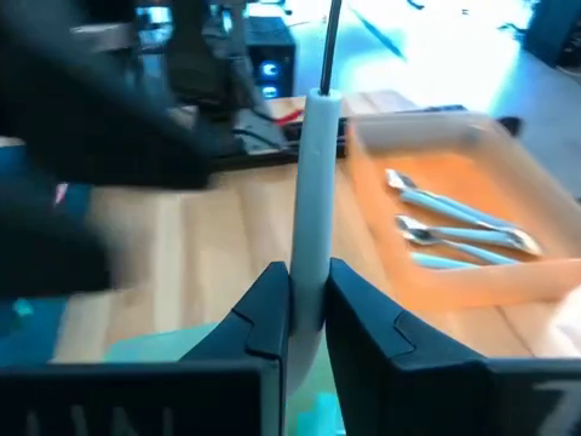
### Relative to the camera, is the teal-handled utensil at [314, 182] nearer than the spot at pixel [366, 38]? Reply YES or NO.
YES.

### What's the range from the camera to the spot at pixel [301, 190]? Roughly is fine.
9 centimeters.

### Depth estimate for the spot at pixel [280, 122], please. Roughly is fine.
56 centimeters.

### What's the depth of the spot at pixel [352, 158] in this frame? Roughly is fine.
49 centimeters.

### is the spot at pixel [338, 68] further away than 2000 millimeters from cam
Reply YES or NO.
YES.

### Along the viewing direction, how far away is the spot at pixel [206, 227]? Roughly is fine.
43 centimeters.

